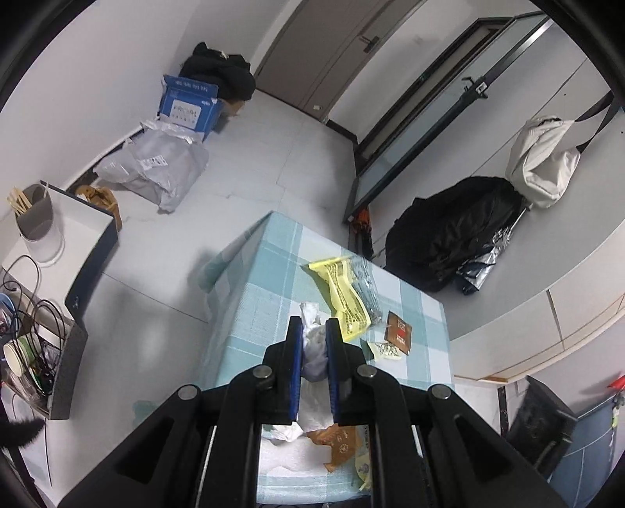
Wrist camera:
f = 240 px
Query: I wonder if the spot at (448, 217) is further away from the camera than the spot at (261, 287). (Y/N)
Result: Y.
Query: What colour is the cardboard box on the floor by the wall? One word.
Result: Blue
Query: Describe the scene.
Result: A wide-angle view looks down into a room with a pale tiled floor, with dark gripper parts at the bottom. A small table holds wrappers and crumpled white material, while bags hang on the right. Along the left are a plastic bag, a box and a shelf with tangled cables.
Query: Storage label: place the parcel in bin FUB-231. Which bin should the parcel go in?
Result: Bin FUB-231
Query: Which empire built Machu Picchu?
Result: The Inca Empire
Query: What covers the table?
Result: A checkered tablecloth
Query: Compute the depth difference, the spot at (425, 237) minus the crumpled tissue @ (315, 344).
Result: 19.9 inches.
Query: Is the spot at (360, 312) set back farther from the camera than the spot at (184, 308)? (Y/N)
Result: N.
Query: What's the as-the-crow-flies distance from the spot at (184, 308) to the spot at (261, 88)?
Result: 87.2 inches.
